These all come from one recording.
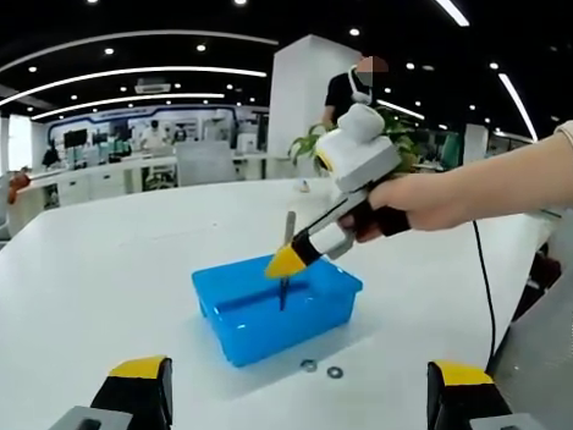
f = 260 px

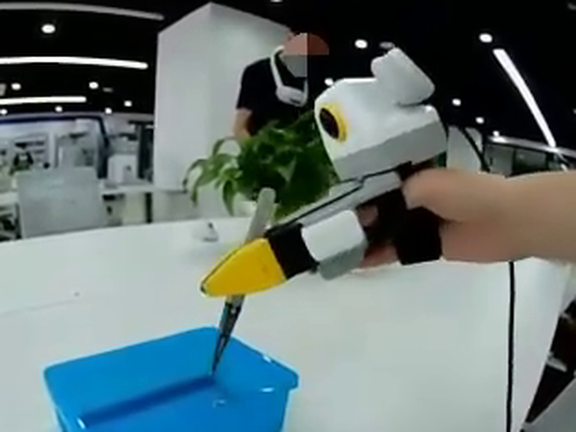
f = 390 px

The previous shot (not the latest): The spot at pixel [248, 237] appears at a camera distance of 54.0 centimeters.
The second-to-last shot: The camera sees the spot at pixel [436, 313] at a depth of 29.4 centimeters.
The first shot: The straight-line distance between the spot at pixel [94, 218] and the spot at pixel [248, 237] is 53.0 centimeters.
